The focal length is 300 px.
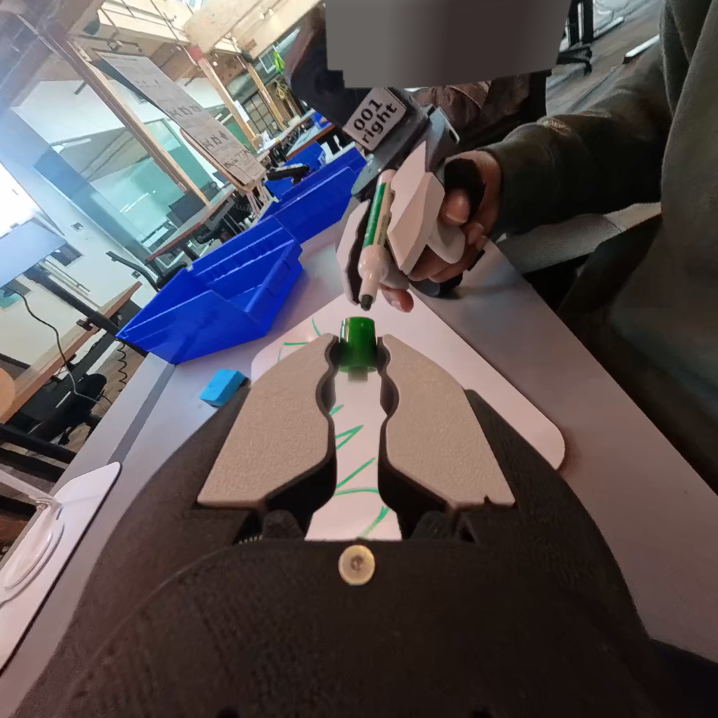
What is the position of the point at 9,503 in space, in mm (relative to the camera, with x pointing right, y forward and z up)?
(-1615, 1390, -665)

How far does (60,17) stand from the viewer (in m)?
3.408

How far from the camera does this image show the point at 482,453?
74 millimetres

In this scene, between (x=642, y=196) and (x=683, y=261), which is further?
(x=642, y=196)

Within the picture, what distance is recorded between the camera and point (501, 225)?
0.831ft

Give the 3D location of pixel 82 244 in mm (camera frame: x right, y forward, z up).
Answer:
(-4388, 4773, 1822)

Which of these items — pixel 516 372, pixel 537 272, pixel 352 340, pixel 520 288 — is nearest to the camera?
pixel 352 340

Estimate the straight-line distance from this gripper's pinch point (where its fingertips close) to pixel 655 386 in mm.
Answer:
164

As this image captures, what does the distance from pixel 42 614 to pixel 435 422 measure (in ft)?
1.552

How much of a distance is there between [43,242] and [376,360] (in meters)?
0.882

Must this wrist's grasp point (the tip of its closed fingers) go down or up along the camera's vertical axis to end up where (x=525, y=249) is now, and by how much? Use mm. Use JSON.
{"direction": "up", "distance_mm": 138}

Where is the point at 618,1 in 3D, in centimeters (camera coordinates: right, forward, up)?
(242.6, 281.4, 333.8)

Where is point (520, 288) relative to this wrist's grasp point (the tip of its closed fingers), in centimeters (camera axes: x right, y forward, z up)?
(14.0, 11.7, 5.2)

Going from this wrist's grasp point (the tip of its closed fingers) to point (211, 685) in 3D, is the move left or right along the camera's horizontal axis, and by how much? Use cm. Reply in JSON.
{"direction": "left", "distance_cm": 1.8}

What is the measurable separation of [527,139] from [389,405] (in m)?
0.256

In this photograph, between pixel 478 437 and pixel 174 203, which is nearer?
pixel 478 437

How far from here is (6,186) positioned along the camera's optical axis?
0.563 metres

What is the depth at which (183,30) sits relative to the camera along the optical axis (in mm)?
4983

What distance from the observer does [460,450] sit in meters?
0.075

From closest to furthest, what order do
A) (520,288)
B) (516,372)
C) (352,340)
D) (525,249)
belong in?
1. (352,340)
2. (516,372)
3. (520,288)
4. (525,249)

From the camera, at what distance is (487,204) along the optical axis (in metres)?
0.231

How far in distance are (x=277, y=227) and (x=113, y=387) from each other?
3.073 meters

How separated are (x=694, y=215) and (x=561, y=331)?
86 millimetres

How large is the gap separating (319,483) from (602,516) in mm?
151

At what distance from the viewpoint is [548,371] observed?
201mm

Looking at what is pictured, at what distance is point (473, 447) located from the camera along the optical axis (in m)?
0.076
